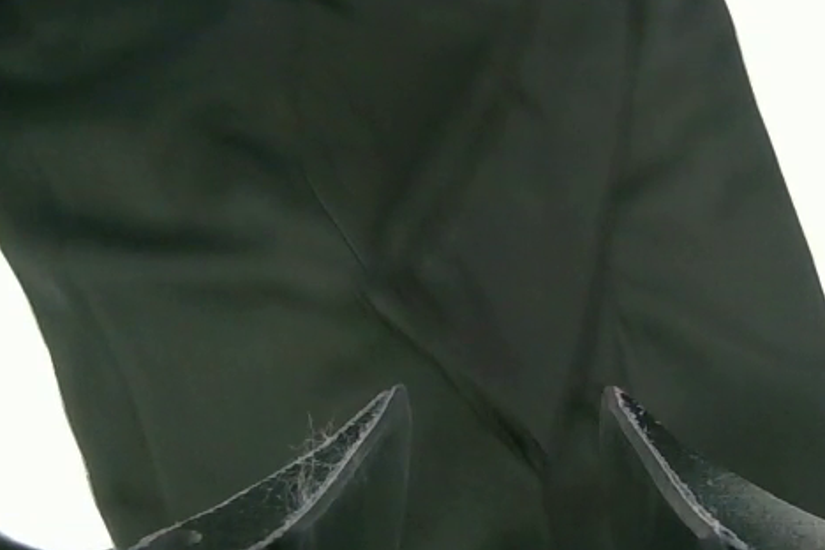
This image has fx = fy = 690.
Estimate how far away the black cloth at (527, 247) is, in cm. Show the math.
True size ≈ 23.3 cm
Endpoints: (64, 398), (777, 167)
Apparent size = √((777 - 64)² + (398 - 167)²) = 749 px
Depth = focal length × true size / apparent size = 690 × 23.3 / 749 = 21.5 cm
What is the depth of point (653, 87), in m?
0.233
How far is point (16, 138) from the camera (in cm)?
19.5
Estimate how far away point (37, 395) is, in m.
0.189
